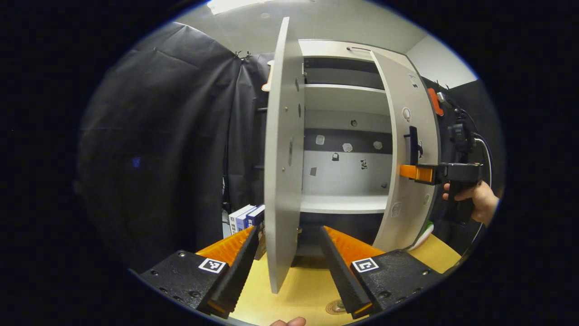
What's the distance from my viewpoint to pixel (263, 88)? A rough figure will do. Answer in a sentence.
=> The camera is separated from pixel (263, 88) by 70 cm.
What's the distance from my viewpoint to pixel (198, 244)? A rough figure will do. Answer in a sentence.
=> The camera is separated from pixel (198, 244) by 56 cm.
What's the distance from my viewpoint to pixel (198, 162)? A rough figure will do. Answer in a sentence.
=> The camera is separated from pixel (198, 162) by 58 cm.
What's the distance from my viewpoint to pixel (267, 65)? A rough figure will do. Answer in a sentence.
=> The camera is separated from pixel (267, 65) by 69 cm.
